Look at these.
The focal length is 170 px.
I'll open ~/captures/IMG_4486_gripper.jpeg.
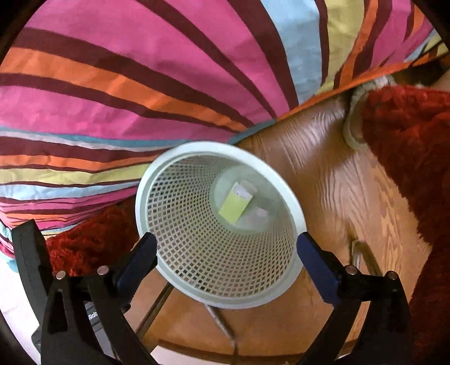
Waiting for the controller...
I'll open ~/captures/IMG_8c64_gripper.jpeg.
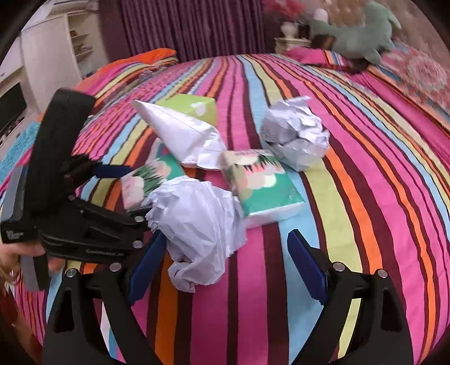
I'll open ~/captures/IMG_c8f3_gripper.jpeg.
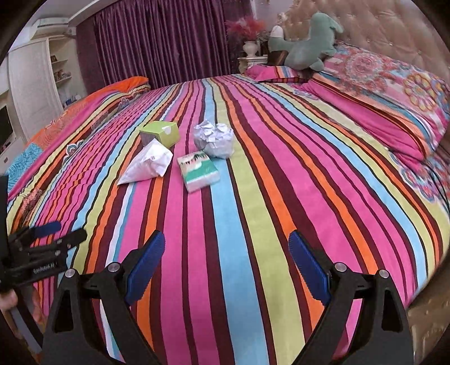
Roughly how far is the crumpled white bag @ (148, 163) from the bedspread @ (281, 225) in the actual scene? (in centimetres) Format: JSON {"answer_cm": 23.0}
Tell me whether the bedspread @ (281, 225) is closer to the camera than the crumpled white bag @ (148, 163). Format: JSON {"answer": true}
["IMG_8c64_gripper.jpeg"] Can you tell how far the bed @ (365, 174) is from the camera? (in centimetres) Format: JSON {"answer_cm": 15.9}
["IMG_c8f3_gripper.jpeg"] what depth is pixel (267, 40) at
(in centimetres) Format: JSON {"answer_cm": 146.3}
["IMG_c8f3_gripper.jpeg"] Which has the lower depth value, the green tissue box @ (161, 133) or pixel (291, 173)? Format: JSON {"answer": "pixel (291, 173)"}
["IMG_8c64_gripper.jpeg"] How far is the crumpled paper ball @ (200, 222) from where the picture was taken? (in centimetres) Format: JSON {"answer_cm": 9.6}
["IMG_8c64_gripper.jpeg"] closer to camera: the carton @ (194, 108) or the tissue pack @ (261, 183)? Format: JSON {"answer": "tissue pack"}
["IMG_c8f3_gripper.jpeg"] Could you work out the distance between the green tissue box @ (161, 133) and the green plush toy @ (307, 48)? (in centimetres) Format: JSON {"answer_cm": 84.9}
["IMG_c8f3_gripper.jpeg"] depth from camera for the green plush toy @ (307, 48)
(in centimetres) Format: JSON {"answer_cm": 60.1}
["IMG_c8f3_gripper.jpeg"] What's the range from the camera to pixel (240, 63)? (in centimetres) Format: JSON {"answer_cm": 166.9}
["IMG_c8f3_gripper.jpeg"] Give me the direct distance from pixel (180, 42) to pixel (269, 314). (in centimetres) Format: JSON {"answer_cm": 291.7}
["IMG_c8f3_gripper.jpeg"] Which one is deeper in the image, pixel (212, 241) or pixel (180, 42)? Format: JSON {"answer": "pixel (180, 42)"}
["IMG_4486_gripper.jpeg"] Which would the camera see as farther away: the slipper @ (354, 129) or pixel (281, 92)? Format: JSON {"answer": "slipper @ (354, 129)"}
